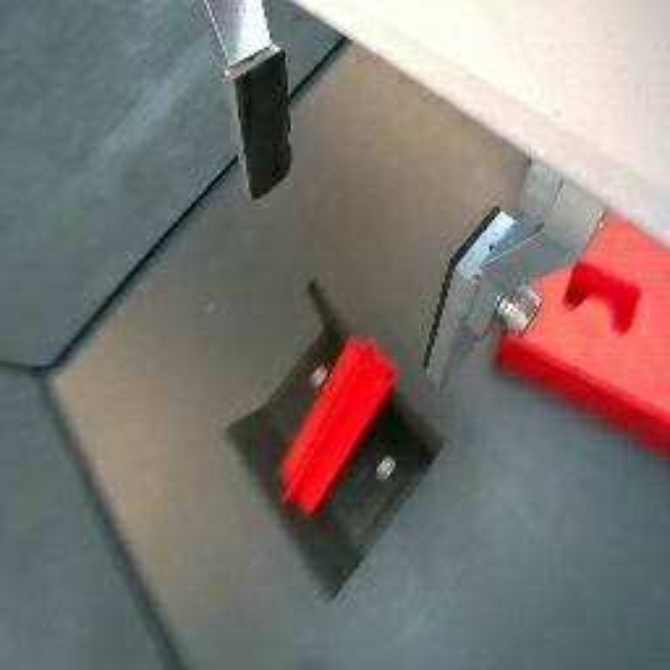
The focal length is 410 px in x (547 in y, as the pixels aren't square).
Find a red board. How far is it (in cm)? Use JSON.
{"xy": [362, 378], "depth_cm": 25.4}
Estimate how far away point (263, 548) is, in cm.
32.0
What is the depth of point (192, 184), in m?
0.40
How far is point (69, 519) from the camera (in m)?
0.33
